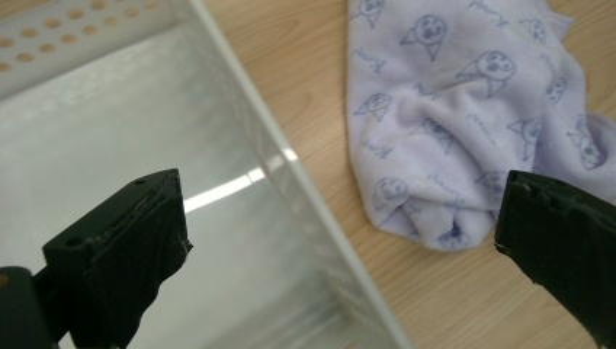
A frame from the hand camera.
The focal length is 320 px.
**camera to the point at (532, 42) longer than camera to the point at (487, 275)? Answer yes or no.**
No

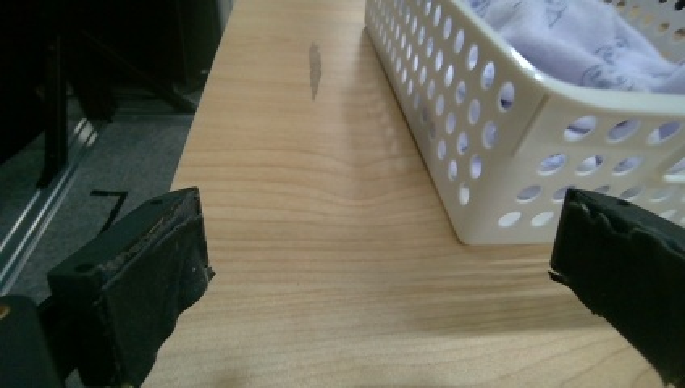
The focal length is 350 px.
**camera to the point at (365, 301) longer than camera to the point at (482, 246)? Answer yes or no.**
No

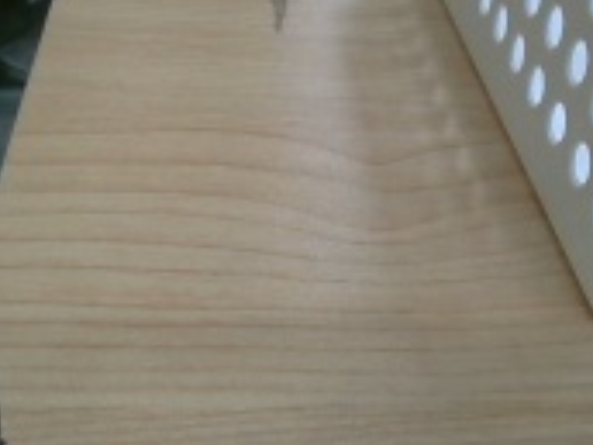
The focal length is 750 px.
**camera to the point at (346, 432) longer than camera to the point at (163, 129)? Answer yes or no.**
No

